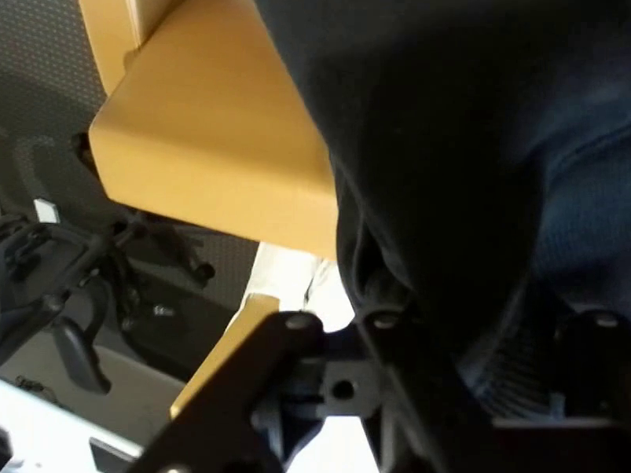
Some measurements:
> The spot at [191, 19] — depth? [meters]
0.932 meters
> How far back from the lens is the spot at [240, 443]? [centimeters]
9.3 centimeters
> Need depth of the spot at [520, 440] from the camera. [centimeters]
9.0 centimeters
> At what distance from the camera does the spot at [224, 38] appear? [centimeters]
89.3 centimeters
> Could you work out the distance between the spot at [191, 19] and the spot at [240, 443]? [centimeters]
93.6 centimeters
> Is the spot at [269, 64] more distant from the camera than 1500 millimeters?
no
